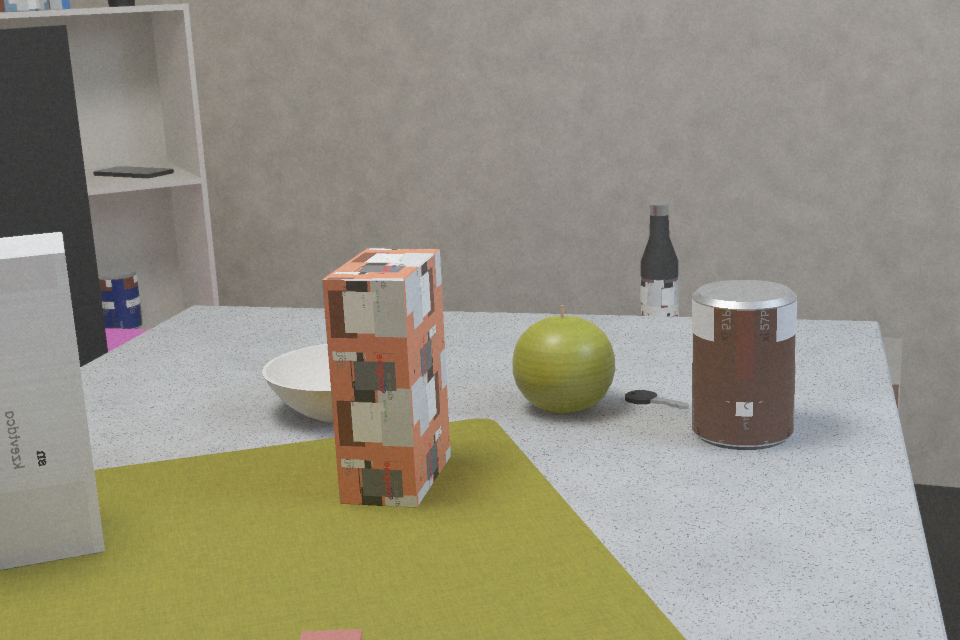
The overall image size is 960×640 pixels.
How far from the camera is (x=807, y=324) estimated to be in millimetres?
1188

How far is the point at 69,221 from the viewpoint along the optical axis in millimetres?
1343

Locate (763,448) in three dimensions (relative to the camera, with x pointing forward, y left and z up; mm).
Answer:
(881, -204, -92)

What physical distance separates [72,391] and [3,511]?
3.30 inches

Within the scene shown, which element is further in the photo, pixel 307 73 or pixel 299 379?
pixel 307 73

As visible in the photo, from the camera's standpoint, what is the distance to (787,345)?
86.6 centimetres

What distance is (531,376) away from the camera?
944 millimetres

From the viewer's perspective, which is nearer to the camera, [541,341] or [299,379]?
[541,341]

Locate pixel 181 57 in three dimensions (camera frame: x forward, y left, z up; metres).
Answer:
(2.194, 0.534, 0.470)

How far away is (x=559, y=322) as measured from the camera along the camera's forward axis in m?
0.95

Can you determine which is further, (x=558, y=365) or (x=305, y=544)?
(x=558, y=365)

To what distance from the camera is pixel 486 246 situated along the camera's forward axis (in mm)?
3235

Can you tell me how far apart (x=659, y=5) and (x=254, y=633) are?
8.218 feet

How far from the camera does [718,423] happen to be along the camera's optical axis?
0.88m

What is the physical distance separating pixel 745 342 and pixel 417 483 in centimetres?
24.9

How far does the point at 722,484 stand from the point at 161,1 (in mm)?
2918

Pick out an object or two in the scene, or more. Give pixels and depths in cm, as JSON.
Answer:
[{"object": "key", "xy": [652, 398], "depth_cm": 98.7}, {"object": "box", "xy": [387, 375], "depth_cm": 78.6}]

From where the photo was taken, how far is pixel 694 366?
2.930 feet
